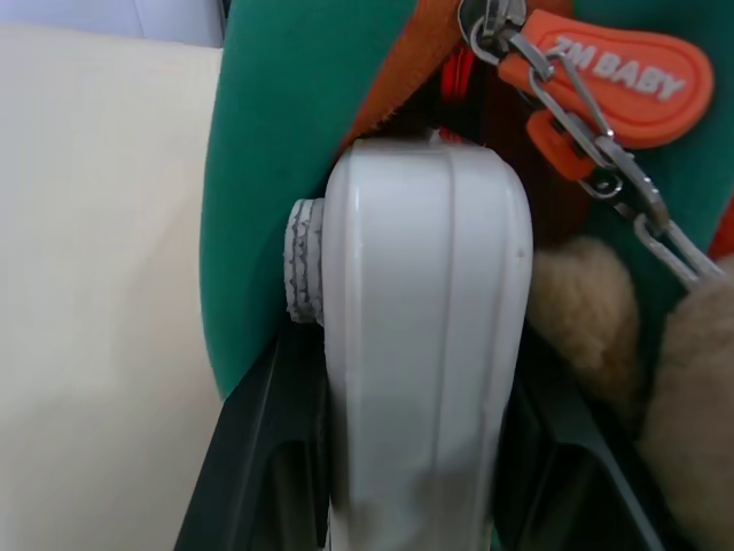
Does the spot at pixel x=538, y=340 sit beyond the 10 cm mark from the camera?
no
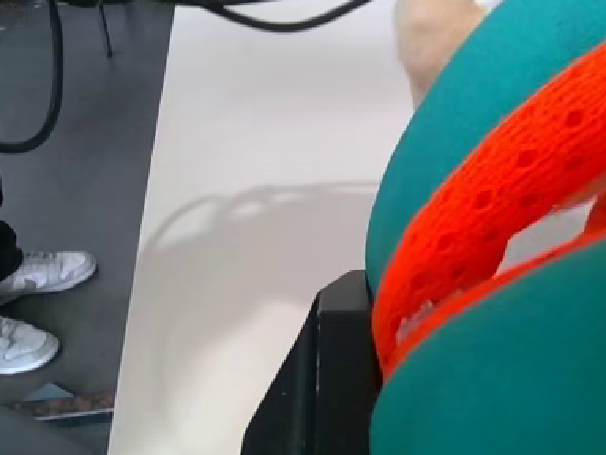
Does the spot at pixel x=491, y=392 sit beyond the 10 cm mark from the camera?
no
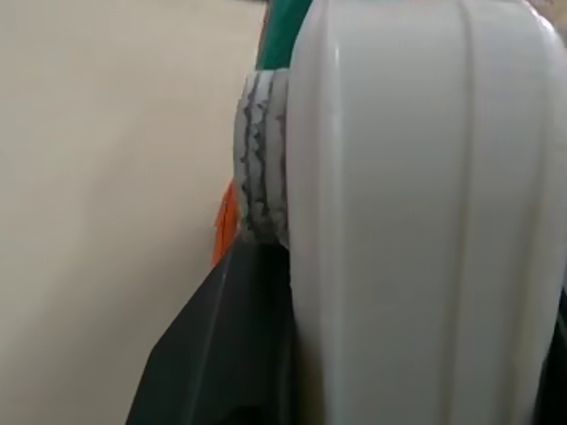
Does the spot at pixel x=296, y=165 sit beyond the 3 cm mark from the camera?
yes
